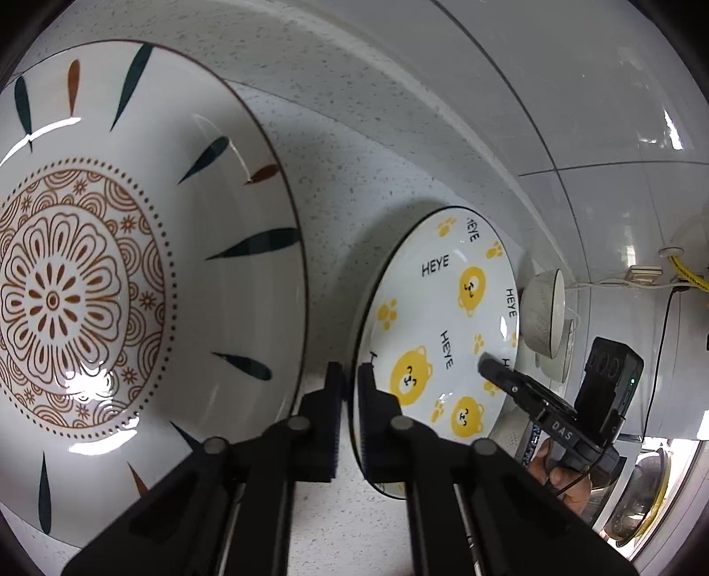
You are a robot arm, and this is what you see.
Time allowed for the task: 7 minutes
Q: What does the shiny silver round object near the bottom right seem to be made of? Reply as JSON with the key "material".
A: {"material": "metal"}
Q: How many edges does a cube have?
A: 12 edges
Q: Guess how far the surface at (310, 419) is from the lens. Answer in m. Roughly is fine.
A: 0.08 metres
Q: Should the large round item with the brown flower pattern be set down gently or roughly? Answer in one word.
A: Gently
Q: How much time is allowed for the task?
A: 7 minutes
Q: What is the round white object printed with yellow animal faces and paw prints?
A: A plate
